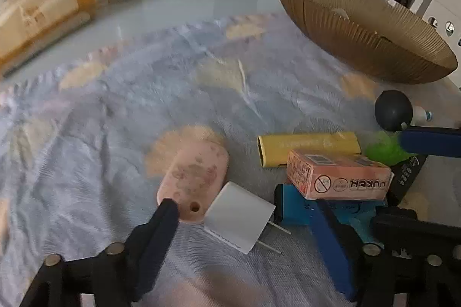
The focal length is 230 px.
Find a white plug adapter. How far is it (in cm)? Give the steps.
Position in the image: (239, 217)
Edge pixels: (212, 203), (262, 231)
Size in pixels = √((262 - 212)² + (231 - 203)²) = 57 px
True size ≈ 2.8 cm
Depth = focal length · true size / size in pixels = 230 · 2.8 / 57 = 11.3 cm
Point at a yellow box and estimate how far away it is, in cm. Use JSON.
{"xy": [308, 146], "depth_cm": 16.0}
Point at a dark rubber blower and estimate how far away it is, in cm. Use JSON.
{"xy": [393, 110], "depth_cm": 17.4}
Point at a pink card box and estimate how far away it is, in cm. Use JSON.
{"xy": [338, 180], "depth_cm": 11.4}
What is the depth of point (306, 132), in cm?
18.1
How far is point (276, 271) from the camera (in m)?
0.118
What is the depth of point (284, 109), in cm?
19.3
